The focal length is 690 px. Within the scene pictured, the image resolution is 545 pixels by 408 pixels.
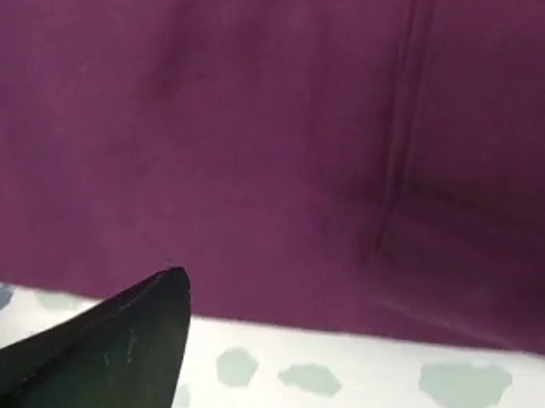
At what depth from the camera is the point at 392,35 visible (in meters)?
0.160

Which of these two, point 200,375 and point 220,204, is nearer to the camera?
point 220,204

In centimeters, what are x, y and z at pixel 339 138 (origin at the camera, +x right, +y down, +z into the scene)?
(1.8, -1.7, 17.7)

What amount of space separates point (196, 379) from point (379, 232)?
104 mm

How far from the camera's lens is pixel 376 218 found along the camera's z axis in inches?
7.13

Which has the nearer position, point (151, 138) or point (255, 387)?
point (151, 138)

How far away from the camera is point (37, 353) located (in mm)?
102

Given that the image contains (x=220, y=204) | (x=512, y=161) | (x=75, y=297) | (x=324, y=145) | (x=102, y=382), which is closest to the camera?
(x=102, y=382)

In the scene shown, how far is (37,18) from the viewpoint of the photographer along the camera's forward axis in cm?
21.0

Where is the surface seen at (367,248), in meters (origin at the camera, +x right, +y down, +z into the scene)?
(0.026, 0.012, 0.187)

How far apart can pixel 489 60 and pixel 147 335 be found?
0.092 m

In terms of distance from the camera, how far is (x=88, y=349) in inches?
4.15

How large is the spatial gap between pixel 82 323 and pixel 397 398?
5.22 inches

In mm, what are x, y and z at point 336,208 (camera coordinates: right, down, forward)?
(18, 1, 187)

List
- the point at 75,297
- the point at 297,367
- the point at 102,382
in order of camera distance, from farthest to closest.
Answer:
the point at 75,297
the point at 297,367
the point at 102,382

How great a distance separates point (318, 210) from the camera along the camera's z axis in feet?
0.621

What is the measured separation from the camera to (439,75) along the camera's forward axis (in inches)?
6.13

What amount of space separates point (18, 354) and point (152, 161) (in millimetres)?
111

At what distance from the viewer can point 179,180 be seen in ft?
0.677

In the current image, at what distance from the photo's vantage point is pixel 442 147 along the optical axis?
162mm

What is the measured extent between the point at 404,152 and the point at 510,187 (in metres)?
0.028

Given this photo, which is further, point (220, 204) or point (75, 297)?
point (75, 297)

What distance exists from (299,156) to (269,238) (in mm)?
29
